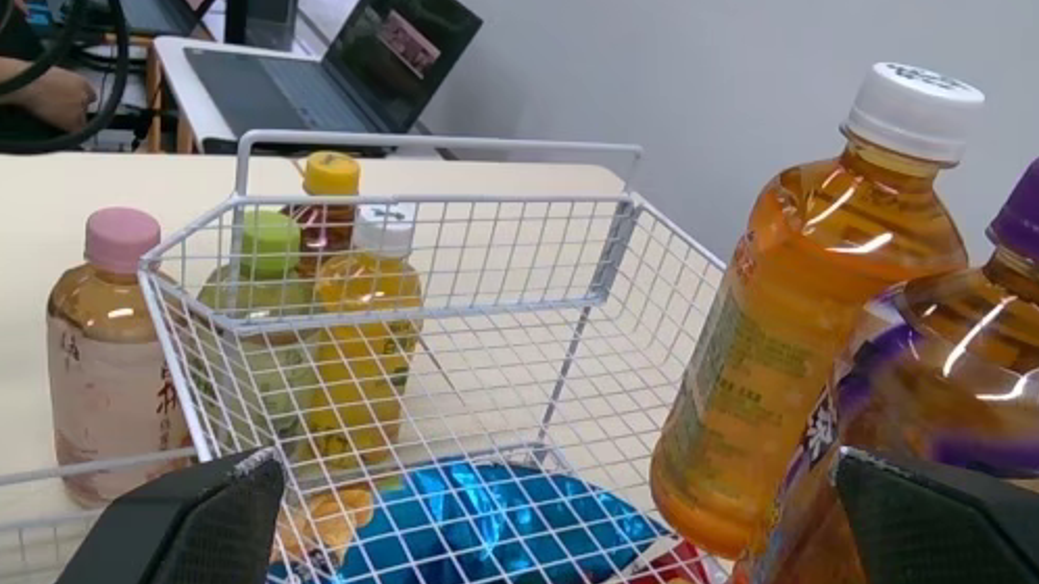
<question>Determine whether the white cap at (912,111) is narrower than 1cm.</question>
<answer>no</answer>
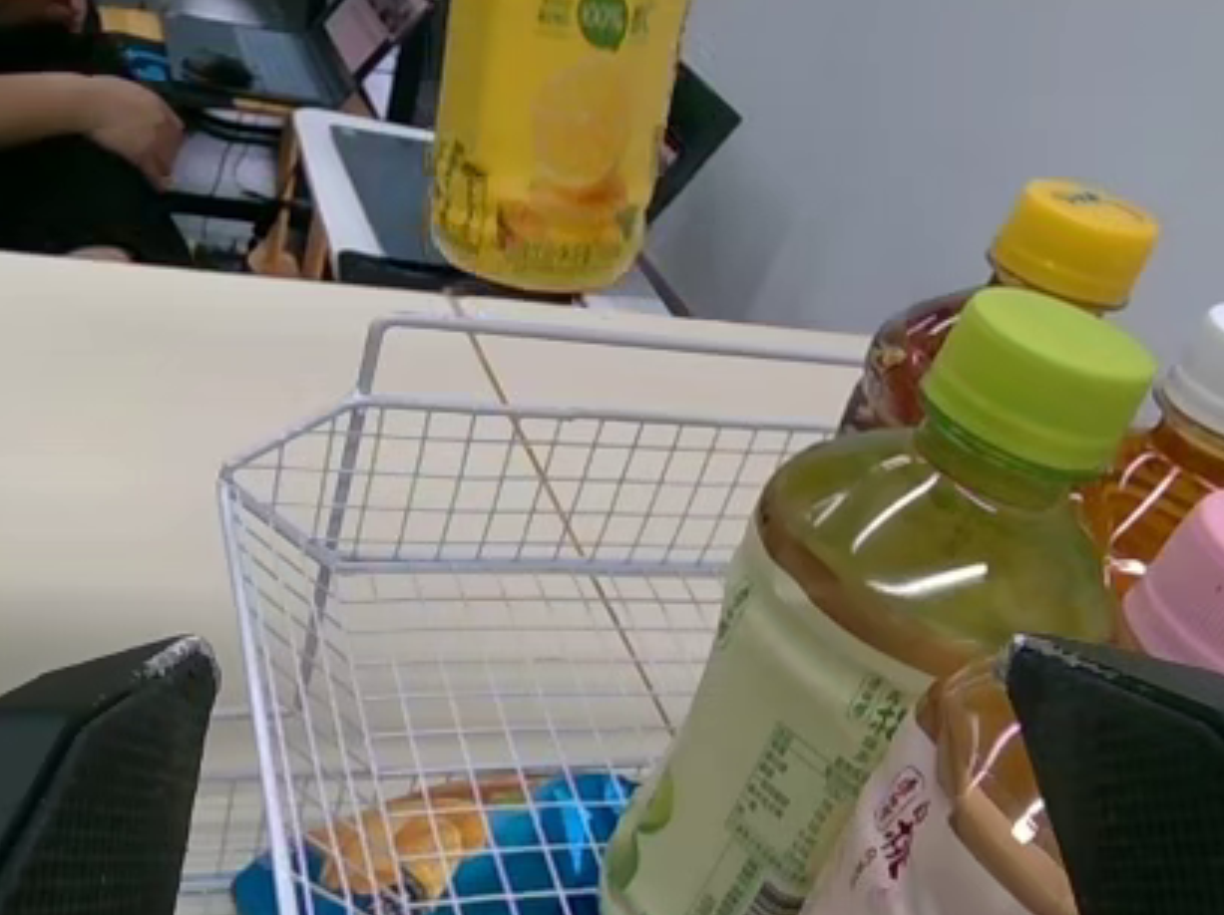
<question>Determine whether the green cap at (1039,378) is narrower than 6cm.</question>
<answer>yes</answer>
